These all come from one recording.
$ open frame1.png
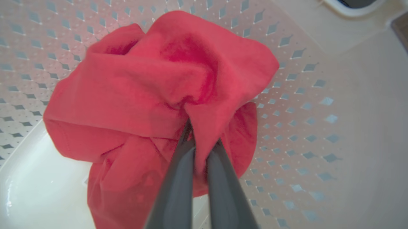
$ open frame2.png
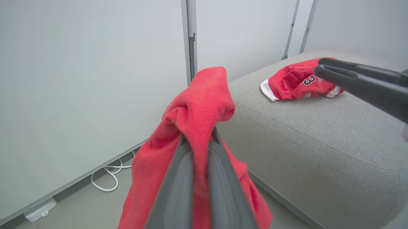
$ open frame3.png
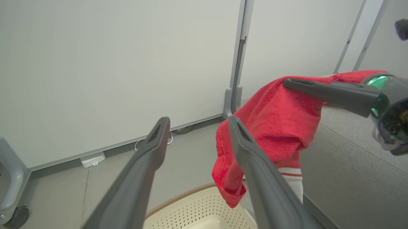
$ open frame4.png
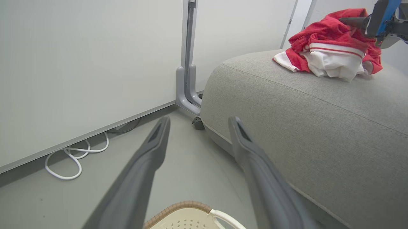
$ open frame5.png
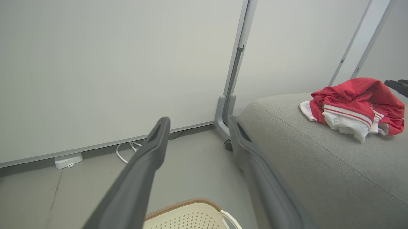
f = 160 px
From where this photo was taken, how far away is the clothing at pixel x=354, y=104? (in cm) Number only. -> 38
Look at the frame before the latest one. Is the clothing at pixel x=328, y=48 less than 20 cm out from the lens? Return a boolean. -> false
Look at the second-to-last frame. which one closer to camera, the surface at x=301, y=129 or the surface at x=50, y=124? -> surface at x=301, y=129
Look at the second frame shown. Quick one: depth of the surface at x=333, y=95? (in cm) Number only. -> 44
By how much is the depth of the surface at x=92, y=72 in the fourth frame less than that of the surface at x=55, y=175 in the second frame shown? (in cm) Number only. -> 7
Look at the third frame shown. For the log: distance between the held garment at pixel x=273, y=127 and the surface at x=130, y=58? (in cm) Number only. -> 57
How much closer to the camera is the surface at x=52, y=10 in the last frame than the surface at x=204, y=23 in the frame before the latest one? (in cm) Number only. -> 29
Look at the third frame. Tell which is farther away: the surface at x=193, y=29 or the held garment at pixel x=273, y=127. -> surface at x=193, y=29
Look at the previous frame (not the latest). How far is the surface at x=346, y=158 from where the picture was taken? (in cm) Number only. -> 28
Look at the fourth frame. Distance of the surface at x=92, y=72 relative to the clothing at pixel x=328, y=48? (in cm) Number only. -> 61
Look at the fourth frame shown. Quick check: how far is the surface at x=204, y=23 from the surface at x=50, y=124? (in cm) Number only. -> 66
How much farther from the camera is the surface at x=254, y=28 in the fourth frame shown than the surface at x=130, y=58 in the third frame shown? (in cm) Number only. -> 40
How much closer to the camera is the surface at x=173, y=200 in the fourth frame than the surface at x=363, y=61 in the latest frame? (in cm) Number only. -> 68
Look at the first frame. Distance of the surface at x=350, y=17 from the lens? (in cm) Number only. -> 7
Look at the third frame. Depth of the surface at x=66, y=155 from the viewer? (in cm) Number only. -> 61
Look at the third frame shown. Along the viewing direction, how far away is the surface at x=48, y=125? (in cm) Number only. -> 53
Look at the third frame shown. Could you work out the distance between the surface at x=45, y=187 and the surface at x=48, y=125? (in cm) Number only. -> 26
